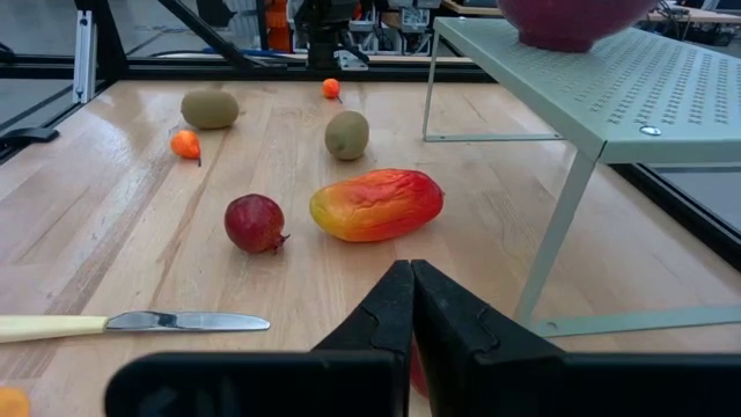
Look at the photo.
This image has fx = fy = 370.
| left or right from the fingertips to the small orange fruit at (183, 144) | left |
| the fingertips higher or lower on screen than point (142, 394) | higher |
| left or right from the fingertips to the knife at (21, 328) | left |
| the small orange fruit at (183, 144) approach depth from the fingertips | 34 cm |
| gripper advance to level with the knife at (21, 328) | 10 cm |
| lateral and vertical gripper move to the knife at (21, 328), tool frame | left by 24 cm and down by 10 cm |
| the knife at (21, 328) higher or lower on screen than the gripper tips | lower |
